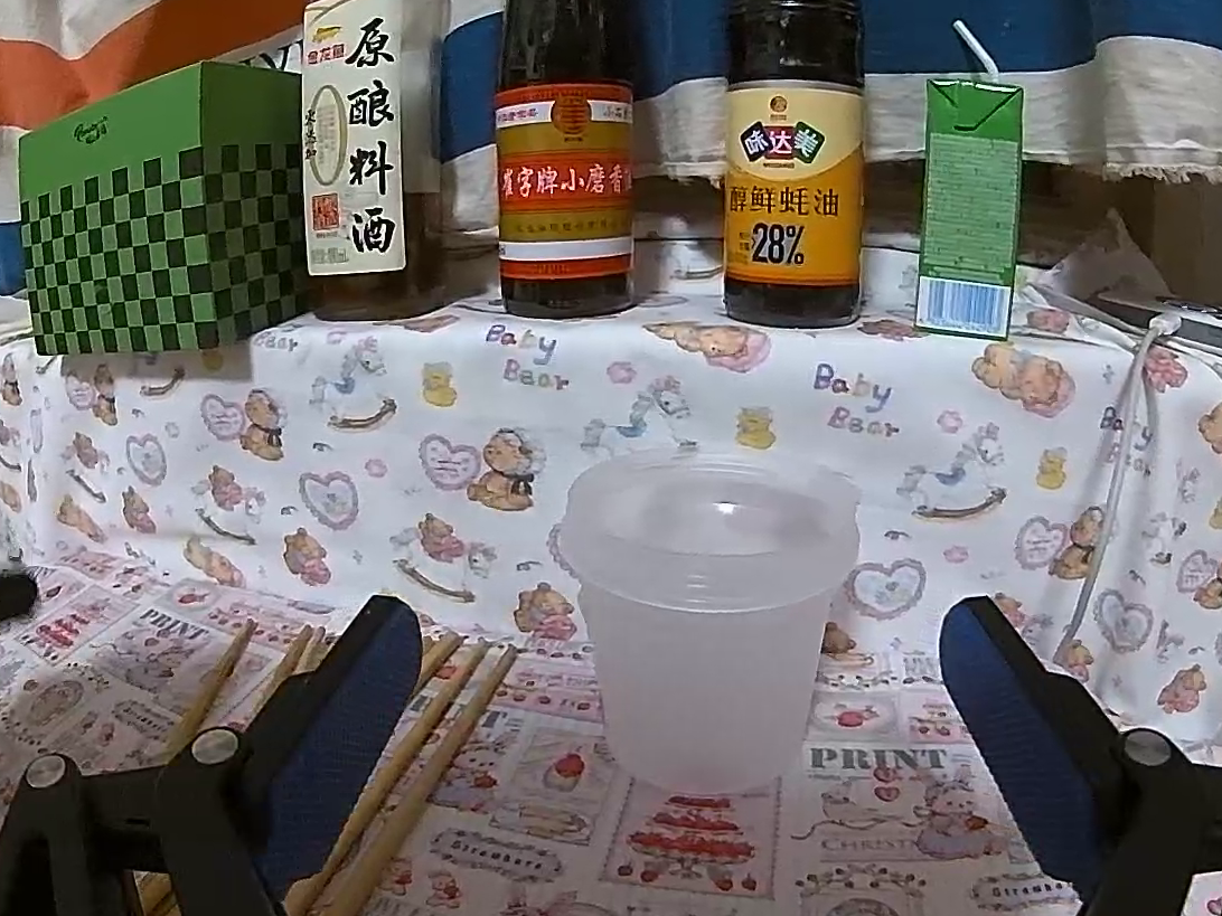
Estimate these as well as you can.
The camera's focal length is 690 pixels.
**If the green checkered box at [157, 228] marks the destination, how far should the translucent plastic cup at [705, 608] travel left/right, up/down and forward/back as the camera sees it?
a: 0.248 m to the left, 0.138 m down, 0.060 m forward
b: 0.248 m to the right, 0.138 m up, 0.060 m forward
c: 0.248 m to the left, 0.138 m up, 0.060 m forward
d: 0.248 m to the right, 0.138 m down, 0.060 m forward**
c

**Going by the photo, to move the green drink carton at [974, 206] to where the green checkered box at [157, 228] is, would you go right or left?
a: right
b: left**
b

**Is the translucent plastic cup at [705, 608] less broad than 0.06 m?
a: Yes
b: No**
b

